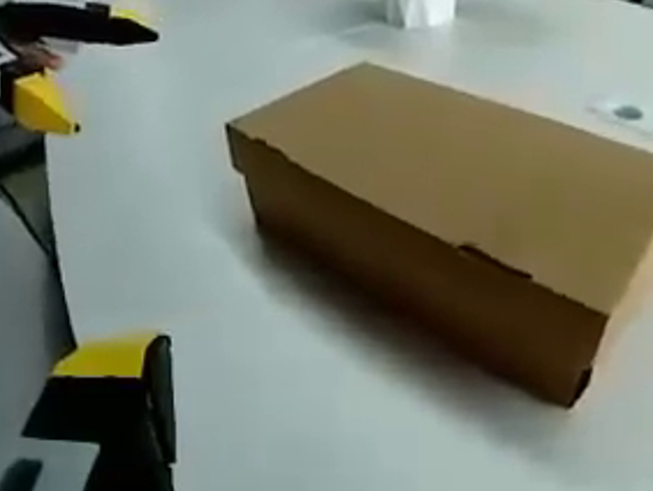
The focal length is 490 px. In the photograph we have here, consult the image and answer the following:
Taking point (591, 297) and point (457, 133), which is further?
point (457, 133)

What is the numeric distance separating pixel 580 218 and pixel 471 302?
74 millimetres

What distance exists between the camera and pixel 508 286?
224 mm

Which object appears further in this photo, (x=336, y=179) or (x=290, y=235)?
(x=290, y=235)

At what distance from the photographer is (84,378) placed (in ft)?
0.310

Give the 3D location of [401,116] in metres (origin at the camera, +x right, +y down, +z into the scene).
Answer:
(0.054, -0.093, 0.344)

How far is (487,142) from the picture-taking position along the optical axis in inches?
11.91

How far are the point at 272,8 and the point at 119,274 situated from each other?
0.816m

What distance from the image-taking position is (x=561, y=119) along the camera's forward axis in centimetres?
49.3

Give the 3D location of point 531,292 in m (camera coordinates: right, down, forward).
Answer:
(0.093, 0.025, 0.215)

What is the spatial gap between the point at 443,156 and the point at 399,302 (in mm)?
98

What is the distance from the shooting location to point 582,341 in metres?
0.207

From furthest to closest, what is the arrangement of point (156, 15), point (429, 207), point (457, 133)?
point (156, 15), point (457, 133), point (429, 207)

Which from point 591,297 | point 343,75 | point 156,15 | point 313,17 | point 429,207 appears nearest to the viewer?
point 591,297

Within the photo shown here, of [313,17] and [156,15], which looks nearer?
[313,17]

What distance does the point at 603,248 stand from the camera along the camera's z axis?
0.215 m

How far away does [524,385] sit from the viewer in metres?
0.267

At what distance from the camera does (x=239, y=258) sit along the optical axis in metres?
0.390

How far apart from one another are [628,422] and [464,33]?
0.700 meters

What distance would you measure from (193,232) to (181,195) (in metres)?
0.062

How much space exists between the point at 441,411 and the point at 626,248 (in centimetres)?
13.7

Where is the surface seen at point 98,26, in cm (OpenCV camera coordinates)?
(-18.5, -15.0, 32.1)

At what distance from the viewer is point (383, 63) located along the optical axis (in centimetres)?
67.2
